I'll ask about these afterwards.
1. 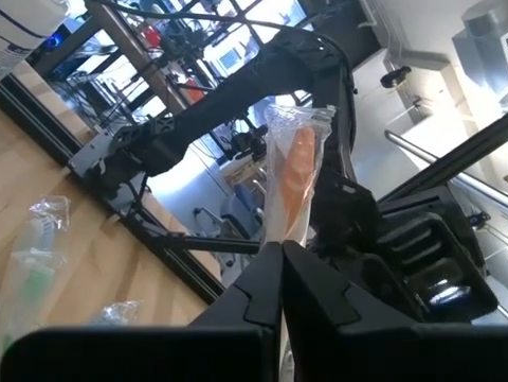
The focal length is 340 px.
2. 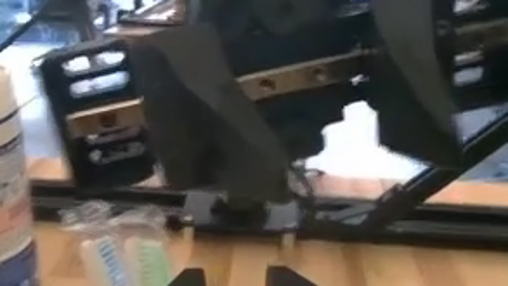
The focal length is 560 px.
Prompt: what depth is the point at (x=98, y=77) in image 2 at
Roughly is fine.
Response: 20cm from the camera.

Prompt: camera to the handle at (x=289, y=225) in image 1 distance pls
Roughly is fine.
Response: I'd estimate 12cm.

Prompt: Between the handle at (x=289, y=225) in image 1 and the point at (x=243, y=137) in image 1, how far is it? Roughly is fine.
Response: Close to 185cm.

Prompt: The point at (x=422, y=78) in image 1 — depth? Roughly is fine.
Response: Somewhere near 431cm.

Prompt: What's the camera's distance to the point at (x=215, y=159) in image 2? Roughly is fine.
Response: 20cm from the camera.

